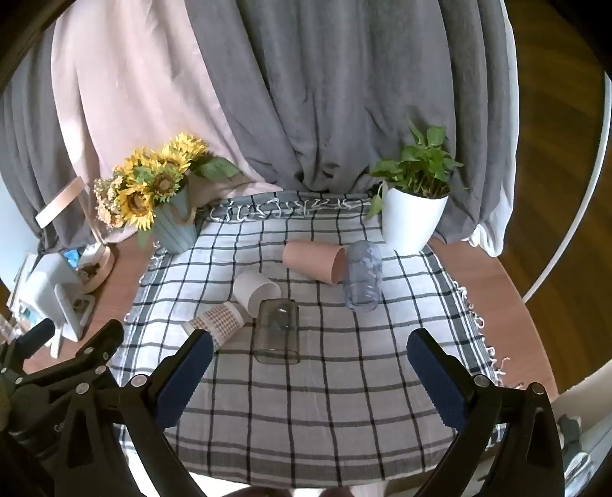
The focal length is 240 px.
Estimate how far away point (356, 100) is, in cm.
37.9
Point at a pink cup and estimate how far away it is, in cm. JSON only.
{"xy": [314, 261], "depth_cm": 41.9}
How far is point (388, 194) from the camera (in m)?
0.422
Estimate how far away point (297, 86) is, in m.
0.393
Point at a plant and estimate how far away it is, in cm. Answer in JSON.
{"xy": [413, 214], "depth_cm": 41.3}
